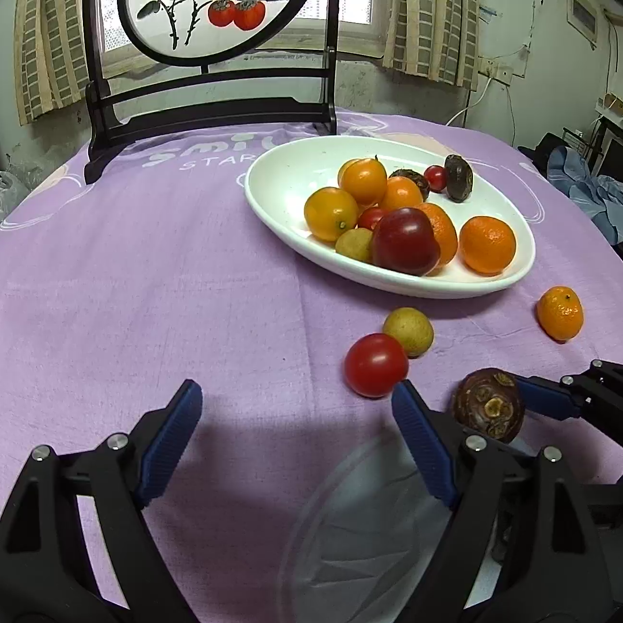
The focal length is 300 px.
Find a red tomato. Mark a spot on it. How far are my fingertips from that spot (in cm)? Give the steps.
Where the fingertips would meet: pixel (294, 380), depth ≈ 13.1 cm
Red tomato: pixel (376, 360), depth ≈ 12.4 cm
Forward = object depth - fingertip depth = 12.4 - 13.1 = -0.7 cm
Right of the fingertips ≈ 3.6 cm
Down from the fingertips ≈ -1.0 cm
Distance = √(forward² + right² + down²) = √((-0.7)² + 3.6² + (-1.0)²) = 3.8 cm
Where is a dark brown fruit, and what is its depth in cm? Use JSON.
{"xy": [488, 405], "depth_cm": 11.0}
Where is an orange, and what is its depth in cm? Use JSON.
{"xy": [488, 243], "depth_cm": 16.6}
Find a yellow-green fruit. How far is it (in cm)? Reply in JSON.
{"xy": [406, 325], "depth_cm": 14.1}
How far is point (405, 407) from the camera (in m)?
0.100
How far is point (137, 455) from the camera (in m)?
0.066
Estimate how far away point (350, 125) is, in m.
0.406
